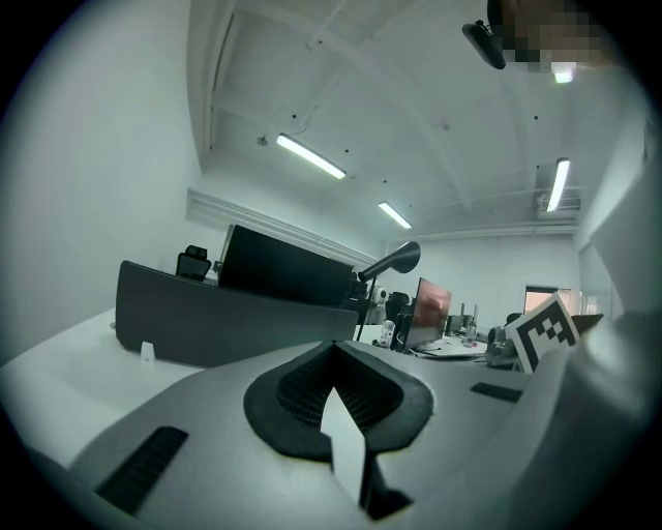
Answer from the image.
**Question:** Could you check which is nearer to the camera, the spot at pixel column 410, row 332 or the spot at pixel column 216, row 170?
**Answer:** the spot at pixel column 410, row 332

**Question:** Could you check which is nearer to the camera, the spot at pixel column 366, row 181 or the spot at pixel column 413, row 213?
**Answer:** the spot at pixel column 366, row 181

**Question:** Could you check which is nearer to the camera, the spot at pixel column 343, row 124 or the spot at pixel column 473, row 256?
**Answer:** the spot at pixel column 343, row 124

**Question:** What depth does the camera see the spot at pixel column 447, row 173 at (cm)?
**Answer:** 228 centimeters

